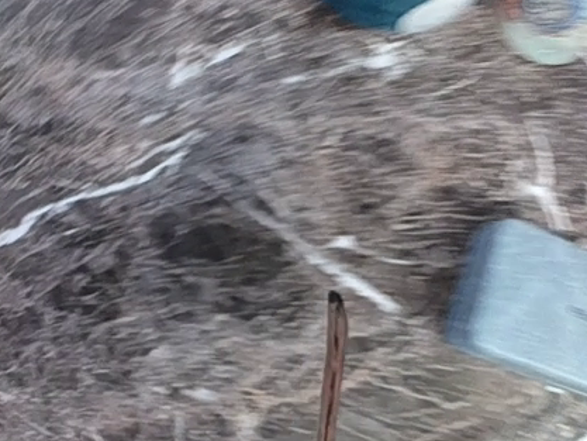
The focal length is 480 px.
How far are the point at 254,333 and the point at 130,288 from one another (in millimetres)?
64

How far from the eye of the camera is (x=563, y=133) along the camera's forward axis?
0.263m

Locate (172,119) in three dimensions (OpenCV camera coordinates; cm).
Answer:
(-6.4, -5.4, 24.8)

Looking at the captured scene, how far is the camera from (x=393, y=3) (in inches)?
8.43

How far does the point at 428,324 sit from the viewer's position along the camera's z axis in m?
0.228

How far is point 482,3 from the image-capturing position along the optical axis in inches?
11.21

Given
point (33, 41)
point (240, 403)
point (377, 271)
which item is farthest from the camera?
point (33, 41)

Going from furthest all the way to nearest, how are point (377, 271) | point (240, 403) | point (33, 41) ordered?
point (33, 41) → point (377, 271) → point (240, 403)

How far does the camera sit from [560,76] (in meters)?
0.275

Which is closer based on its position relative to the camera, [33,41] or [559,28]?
[559,28]

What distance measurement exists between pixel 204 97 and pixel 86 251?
0.333ft

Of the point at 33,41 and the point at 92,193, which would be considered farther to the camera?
the point at 33,41

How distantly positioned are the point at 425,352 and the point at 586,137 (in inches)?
6.82

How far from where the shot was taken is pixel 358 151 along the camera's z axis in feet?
0.819

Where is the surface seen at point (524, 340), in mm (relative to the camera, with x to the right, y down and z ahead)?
(103, 53, 194)

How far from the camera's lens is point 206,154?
0.244 metres

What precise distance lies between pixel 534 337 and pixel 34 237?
9.80 inches

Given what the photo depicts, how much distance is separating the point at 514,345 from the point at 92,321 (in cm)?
19.7

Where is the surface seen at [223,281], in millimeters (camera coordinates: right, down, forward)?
(-34, 29, 228)

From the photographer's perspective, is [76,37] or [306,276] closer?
[306,276]

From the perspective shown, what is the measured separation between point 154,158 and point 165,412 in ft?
0.414

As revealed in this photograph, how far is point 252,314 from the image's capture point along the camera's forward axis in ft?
0.737

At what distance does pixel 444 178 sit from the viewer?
24.9 cm
